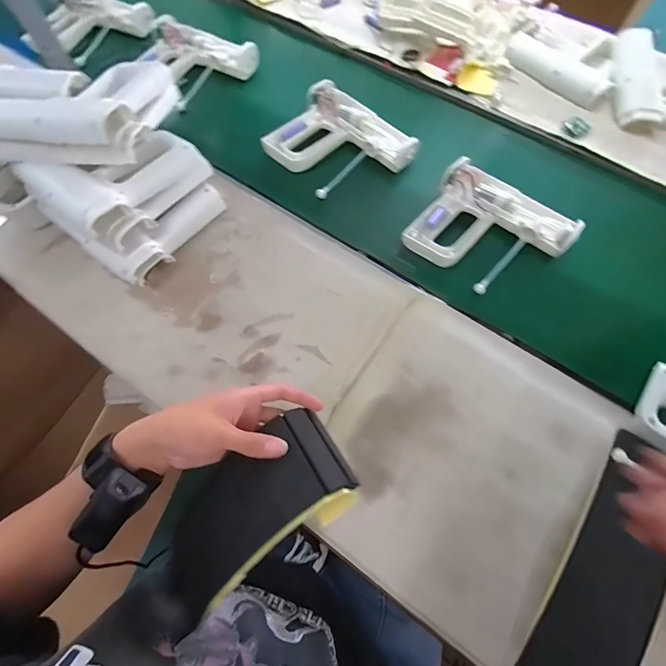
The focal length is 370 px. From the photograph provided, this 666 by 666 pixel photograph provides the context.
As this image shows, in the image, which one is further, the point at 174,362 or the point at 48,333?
the point at 48,333

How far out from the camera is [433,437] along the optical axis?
1.500ft

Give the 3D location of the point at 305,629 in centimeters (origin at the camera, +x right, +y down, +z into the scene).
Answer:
(-3.1, 32.6, 40.4)

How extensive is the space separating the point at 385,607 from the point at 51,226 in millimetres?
760

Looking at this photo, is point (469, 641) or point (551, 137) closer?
point (469, 641)

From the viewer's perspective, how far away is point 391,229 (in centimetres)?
61.8

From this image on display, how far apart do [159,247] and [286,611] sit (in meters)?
0.49

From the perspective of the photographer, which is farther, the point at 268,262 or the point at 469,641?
the point at 268,262

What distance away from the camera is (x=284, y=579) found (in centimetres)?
51.8

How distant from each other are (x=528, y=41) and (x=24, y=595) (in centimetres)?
111.0

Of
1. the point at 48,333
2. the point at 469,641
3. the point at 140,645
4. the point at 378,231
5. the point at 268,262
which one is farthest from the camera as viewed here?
the point at 48,333

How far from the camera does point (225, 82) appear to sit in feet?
2.60

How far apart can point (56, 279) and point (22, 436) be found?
889 mm

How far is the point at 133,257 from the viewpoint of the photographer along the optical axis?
49.7cm

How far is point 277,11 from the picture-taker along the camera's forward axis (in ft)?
2.67

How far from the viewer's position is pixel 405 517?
1.374 ft

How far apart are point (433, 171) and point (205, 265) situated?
43.3 centimetres

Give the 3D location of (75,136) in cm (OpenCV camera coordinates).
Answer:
(-31.5, -24.0, 45.0)

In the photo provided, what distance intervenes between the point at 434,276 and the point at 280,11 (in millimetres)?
719

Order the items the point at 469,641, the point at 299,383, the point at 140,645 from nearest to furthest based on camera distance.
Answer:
the point at 140,645, the point at 469,641, the point at 299,383

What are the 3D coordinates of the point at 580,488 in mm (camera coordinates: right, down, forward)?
(285, 179, 423)

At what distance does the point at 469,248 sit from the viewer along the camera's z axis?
22.25 inches

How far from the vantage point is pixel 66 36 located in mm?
758
